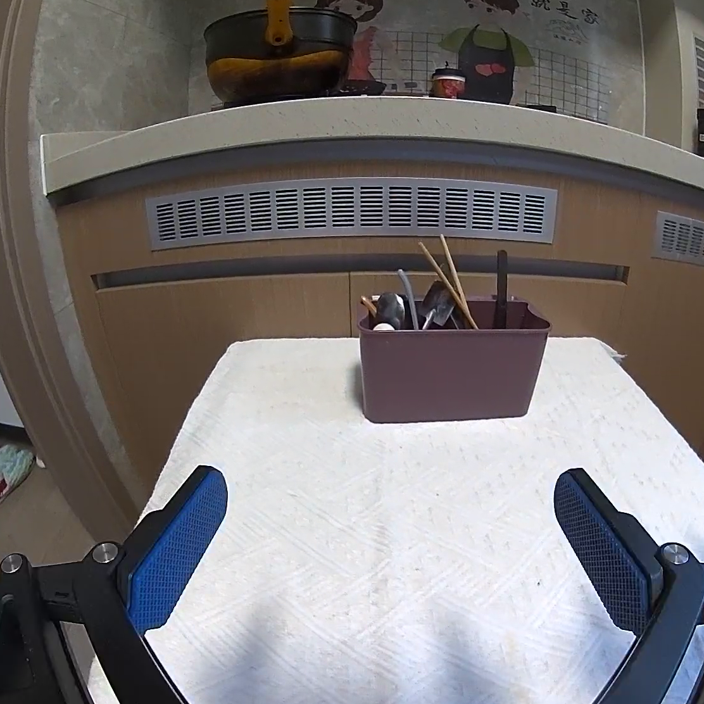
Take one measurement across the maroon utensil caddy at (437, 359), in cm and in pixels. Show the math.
Actual size ≈ 17.8 cm
Edge pixels: (361, 364), (542, 354)
Size in the image = sqrt((542 - 361)^2 + (364 - 354)^2) = 181 px
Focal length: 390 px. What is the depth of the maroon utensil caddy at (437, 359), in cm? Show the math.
Distance = focal length * actual size / size in the image = 390 * 17.8 / 181 = 38.4 cm
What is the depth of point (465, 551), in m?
0.257
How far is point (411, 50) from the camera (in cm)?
81.2
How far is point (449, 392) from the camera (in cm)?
37.9
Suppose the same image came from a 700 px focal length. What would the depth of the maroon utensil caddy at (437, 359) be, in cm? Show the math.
Distance = focal length * actual size / size in the image = 700 * 17.8 / 181 = 68.8 cm
